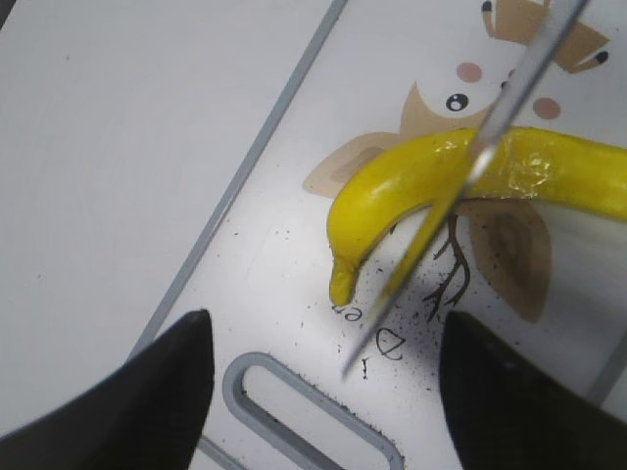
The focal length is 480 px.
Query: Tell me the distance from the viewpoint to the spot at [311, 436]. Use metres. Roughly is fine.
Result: 0.27 metres
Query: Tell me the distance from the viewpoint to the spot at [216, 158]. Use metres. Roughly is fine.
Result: 0.29 metres
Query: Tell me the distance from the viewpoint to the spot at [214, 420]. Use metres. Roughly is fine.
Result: 0.28 metres
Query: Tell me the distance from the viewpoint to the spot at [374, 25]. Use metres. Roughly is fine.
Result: 0.27 metres
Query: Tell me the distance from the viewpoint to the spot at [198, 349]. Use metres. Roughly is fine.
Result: 0.11 metres
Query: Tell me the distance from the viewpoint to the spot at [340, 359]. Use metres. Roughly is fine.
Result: 0.26 metres
